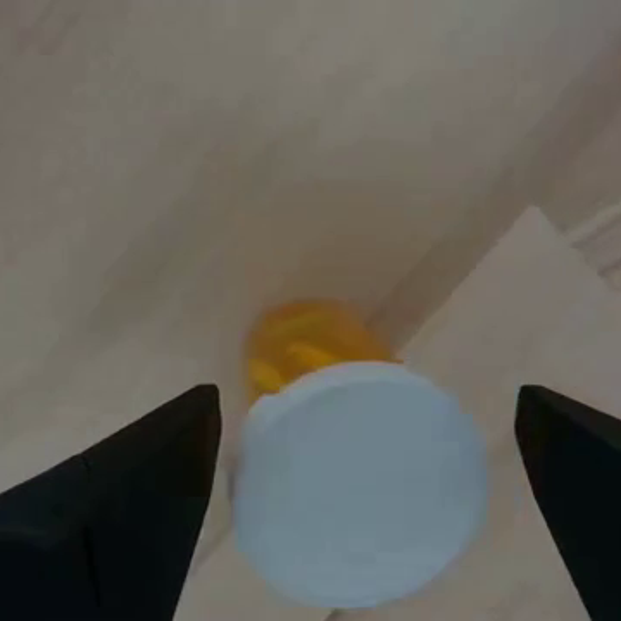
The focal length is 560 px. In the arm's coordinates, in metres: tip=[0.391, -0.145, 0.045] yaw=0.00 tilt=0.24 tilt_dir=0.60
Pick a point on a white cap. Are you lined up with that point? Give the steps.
White cap: pixel (361, 485)
Going straight down, the gripper lands at: (376, 413)
Offset right in the image ~ -0.007 m
Offset up in the image ~ -0.006 m
Image right, in the arm's axes = (cos(yaw), sin(yaw)) = (cos(0.00), sin(0.00)) = (1.000, 0.000)
Image up, in the arm's axes = (-sin(yaw), cos(yaw)) = (0.000, 1.000)
Move = offset right * image right + offset up * image up = -0.007 * (1.000, 0.000) + (-0.006) * (0.000, 1.000) = (-0.007, -0.006) m
Goal = tip + move = (0.391, -0.145) + (-0.007, -0.006) = (0.384, -0.151) m
Length of the move = sqrt((-0.007)**2 + (-0.006)**2) = 0.009 m
Lined up (within 0.02 m)? 0.009 < 0.02, so yes
